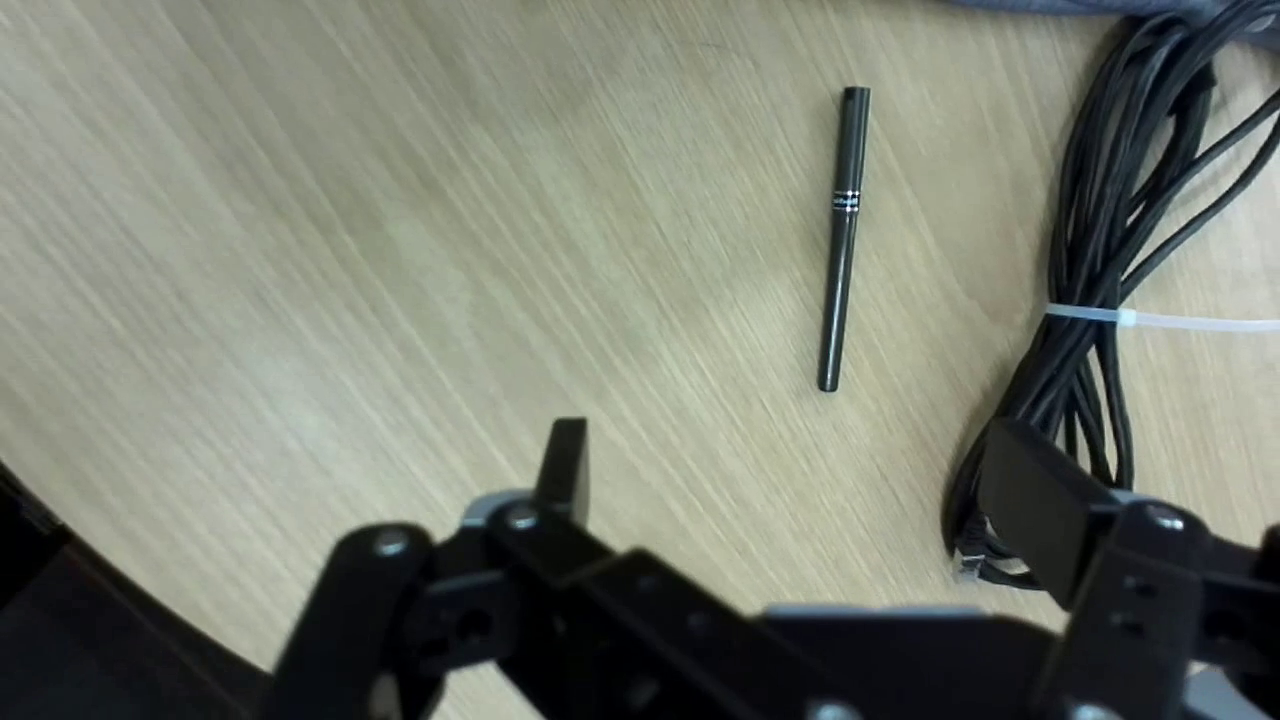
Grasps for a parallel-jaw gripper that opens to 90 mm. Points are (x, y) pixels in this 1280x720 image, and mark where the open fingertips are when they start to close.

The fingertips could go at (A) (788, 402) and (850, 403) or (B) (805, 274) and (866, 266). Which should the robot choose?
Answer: B

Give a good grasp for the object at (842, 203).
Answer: [[803, 248], [869, 248]]

